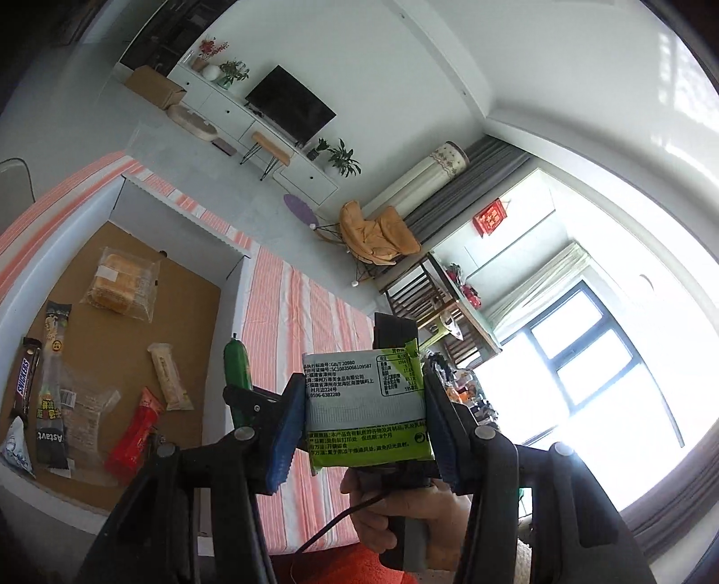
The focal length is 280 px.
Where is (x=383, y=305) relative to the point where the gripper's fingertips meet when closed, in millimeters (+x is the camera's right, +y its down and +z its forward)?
(208, -64, 2698)

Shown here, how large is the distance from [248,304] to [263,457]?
0.52m

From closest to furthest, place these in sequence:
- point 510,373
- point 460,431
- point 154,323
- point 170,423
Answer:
point 460,431
point 170,423
point 154,323
point 510,373

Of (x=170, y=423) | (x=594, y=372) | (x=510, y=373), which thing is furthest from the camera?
(x=510, y=373)

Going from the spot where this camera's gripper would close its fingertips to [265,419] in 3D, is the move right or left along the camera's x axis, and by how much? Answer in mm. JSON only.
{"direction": "left", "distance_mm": 32}

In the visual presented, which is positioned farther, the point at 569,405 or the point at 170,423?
the point at 569,405

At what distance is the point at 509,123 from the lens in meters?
2.10

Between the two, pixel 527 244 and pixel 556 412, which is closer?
pixel 556 412

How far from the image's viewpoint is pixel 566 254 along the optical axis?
2.96 metres

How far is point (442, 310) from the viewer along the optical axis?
2.36 metres

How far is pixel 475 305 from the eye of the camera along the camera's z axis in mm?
3189

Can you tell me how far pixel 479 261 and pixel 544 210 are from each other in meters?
1.11

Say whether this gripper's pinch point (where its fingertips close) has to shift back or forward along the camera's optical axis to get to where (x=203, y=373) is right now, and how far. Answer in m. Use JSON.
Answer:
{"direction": "forward", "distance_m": 0.235}

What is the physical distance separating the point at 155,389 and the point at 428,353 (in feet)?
4.00

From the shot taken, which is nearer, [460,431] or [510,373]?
[460,431]

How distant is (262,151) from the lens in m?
2.31

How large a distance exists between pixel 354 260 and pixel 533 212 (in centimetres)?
222.3

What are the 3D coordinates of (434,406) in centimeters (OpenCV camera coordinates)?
(2.6, 3.6, 9.5)

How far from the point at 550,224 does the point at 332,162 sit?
2782 mm

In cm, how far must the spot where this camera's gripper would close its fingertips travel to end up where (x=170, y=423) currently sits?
31.0

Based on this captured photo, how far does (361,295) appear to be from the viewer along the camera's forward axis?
2575 mm

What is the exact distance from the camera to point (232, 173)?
77.66 inches

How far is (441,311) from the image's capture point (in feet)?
7.75

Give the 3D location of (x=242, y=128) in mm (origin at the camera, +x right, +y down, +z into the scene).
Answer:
(-1185, -1777, 2112)

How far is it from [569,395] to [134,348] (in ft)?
12.22

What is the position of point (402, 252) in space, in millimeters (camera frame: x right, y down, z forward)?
(393, -561, 2724)

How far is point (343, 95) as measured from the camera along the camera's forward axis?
225.2 cm
